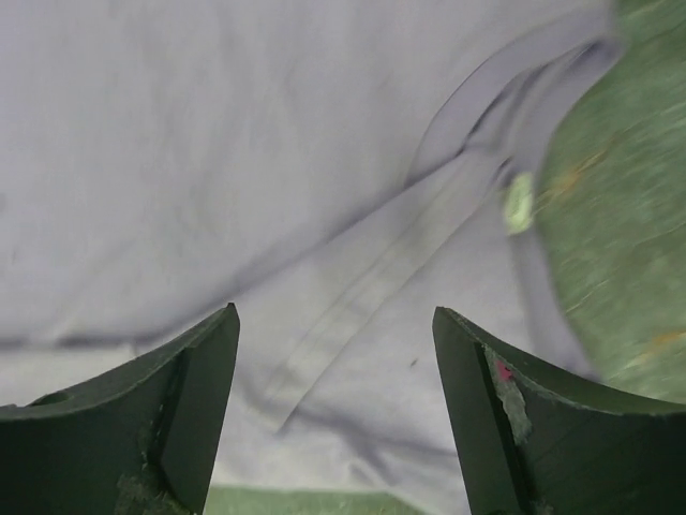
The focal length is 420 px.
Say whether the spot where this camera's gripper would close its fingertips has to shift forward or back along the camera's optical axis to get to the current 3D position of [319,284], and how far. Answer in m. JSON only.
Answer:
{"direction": "forward", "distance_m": 0.085}

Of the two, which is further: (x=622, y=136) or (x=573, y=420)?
(x=622, y=136)

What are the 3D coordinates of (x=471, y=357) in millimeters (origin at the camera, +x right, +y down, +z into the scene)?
(34, 26, 109)

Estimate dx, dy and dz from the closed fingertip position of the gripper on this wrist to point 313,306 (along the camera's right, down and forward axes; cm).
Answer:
(-1.3, 0.6, 8.6)

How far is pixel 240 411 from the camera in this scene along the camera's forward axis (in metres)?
0.244

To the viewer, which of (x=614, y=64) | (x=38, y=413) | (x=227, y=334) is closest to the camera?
(x=38, y=413)

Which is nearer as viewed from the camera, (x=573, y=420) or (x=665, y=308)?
(x=573, y=420)

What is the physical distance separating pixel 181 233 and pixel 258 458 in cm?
13.9

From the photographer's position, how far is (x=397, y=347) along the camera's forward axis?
232 mm

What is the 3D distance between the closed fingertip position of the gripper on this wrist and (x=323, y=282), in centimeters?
8.5

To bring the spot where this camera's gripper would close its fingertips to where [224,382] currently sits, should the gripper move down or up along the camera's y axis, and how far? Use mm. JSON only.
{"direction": "down", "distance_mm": 18}

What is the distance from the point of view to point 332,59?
0.223 metres

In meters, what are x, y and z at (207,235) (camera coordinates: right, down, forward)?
(-0.076, -0.013, 0.238)

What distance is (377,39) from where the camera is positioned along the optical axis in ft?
0.723

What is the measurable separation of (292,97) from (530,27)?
0.128 metres

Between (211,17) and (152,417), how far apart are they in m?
0.221

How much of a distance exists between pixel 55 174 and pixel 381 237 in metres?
0.194

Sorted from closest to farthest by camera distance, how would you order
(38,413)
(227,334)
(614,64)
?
(38,413) → (227,334) → (614,64)

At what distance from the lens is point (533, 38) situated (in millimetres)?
208

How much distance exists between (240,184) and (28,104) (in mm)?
135

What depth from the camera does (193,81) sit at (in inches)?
9.10

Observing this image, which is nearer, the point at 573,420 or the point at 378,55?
the point at 573,420

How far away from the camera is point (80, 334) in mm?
250

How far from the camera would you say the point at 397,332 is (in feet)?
0.758

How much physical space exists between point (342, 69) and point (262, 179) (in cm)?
7.3

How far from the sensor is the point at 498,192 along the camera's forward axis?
0.719ft

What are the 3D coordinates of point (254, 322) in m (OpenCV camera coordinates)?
(-0.049, 0.036, 0.239)
